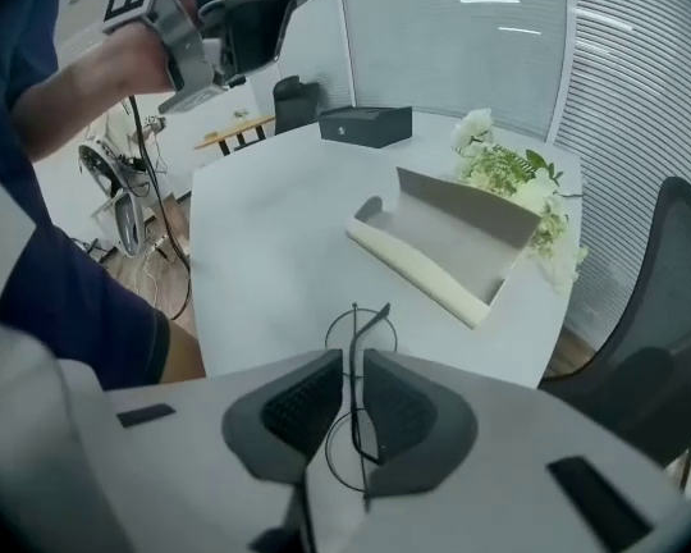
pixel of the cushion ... Not in the image
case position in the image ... (440, 245)
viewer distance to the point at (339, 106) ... 1057 mm
